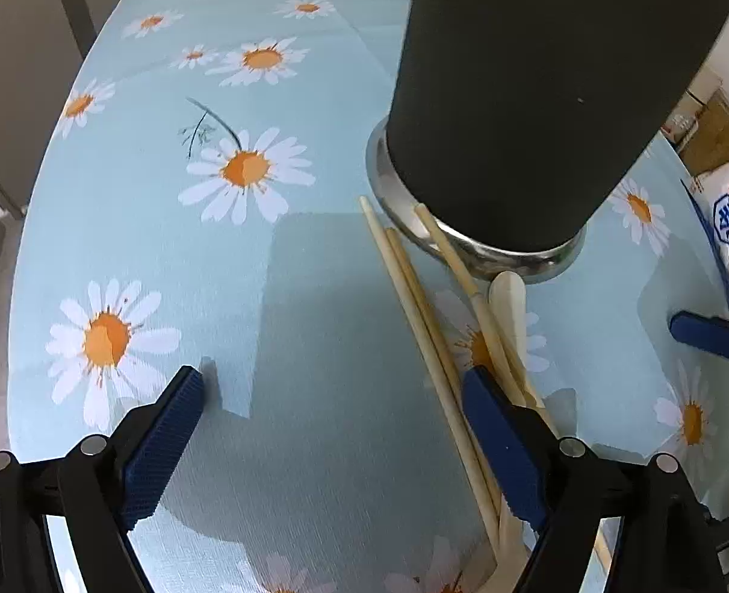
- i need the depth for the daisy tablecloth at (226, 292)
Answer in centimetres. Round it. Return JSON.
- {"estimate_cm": 13}
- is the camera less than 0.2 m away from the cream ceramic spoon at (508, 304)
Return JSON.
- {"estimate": true}
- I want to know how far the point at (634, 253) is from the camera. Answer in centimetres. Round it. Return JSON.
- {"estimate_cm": 17}
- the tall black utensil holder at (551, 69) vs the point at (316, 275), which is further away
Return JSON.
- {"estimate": "point at (316, 275)"}
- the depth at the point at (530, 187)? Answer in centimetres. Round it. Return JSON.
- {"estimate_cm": 11}
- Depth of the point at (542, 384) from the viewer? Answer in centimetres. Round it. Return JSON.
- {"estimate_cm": 13}
